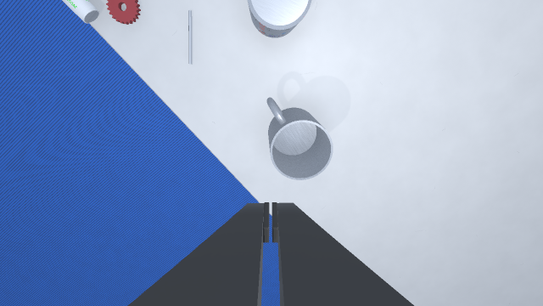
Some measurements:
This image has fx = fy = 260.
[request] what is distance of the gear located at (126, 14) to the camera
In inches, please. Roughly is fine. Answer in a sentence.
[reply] The camera is separated from the gear located at (126, 14) by 15 inches.
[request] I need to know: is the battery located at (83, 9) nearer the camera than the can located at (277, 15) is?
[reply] no
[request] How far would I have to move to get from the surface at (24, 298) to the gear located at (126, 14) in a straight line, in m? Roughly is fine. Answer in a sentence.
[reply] The segment joining the surface at (24, 298) and the gear located at (126, 14) has a length of 2.03 meters.
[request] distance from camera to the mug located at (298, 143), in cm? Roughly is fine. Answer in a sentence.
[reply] From the viewpoint of this photo, the mug located at (298, 143) is 45 centimeters away.
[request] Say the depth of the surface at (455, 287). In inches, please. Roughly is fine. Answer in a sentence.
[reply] The z-distance from the camera to the surface at (455, 287) is 23 inches.
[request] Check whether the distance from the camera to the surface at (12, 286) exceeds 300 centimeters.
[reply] no
